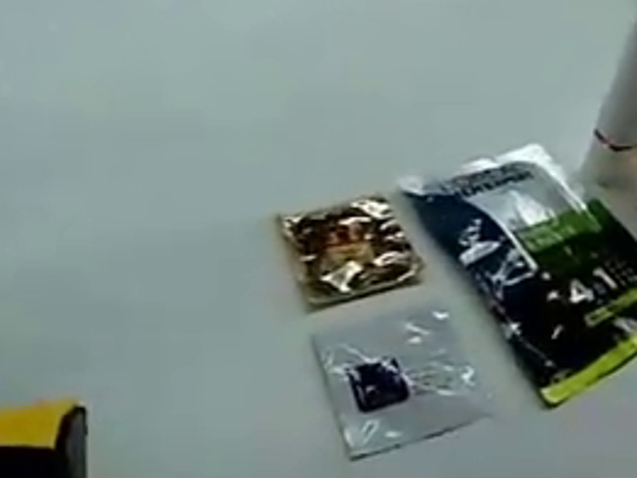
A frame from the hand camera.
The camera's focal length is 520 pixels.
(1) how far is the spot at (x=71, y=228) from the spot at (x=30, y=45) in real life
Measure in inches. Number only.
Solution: 11.6
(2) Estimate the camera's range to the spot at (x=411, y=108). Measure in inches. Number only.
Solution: 14.6
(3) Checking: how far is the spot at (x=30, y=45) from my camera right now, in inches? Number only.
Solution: 17.6
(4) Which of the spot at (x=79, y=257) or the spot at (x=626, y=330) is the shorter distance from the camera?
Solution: spot at (x=626, y=330)
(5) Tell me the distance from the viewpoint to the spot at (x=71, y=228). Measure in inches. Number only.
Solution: 11.1
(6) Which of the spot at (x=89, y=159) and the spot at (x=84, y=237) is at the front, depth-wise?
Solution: spot at (x=84, y=237)
